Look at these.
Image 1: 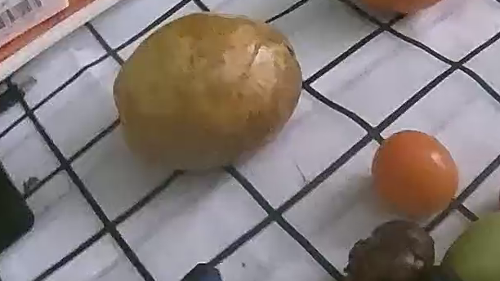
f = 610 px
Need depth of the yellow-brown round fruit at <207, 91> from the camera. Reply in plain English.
It's about 18.5 cm away.

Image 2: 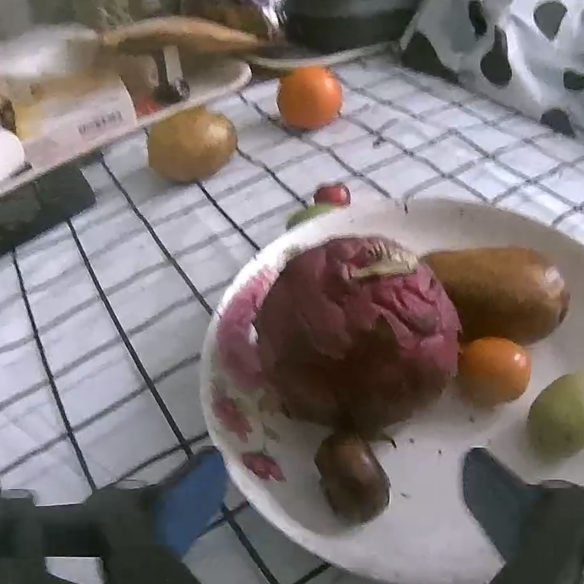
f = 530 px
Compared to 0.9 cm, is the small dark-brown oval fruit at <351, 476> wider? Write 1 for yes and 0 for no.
1

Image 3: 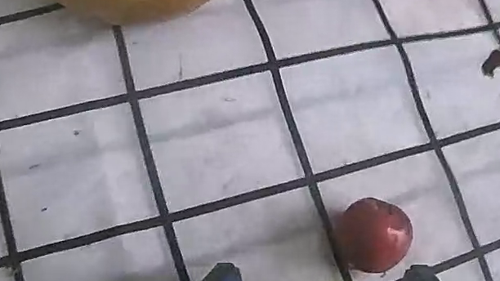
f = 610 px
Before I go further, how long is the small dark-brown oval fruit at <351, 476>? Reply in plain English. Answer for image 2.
I make the small dark-brown oval fruit at <351, 476> about 3.2 cm.

